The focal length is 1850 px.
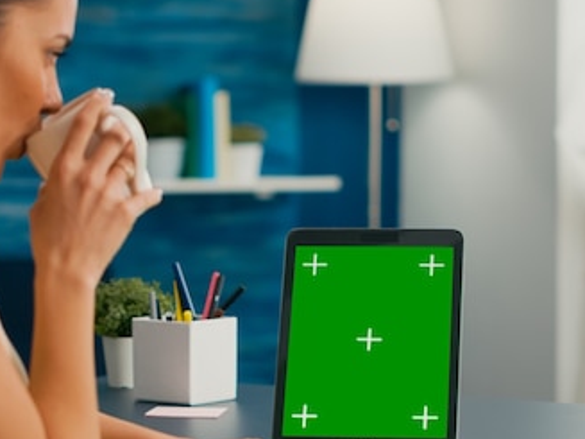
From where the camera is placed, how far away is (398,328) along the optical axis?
2054mm

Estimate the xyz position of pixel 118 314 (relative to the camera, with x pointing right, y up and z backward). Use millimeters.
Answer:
(-239, -130, -2539)

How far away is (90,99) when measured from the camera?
66.2 inches

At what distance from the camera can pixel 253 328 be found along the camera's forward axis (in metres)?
4.99

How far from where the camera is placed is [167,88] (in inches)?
190

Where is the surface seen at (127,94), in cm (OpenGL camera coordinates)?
(-43, 33, -480)

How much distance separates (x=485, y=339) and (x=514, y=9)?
0.85 metres

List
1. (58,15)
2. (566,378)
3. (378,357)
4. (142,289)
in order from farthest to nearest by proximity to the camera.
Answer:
1. (566,378)
2. (142,289)
3. (378,357)
4. (58,15)

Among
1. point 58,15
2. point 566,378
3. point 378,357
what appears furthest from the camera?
point 566,378

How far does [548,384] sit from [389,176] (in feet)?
2.77

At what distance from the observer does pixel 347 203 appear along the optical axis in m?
5.09

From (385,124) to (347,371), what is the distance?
3122 millimetres

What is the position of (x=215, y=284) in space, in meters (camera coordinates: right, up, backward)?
(-0.11, -0.09, -2.53)

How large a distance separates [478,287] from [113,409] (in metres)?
2.58

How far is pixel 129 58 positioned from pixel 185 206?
43 centimetres

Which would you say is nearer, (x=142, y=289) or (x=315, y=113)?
(x=142, y=289)

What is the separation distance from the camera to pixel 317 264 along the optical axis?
2.08m

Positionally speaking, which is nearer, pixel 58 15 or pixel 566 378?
pixel 58 15

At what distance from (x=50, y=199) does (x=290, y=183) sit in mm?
3248

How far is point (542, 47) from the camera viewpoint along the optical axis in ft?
15.0

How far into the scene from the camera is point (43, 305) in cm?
153

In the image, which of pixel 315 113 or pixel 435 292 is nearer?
pixel 435 292

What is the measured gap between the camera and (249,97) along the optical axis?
4943 mm
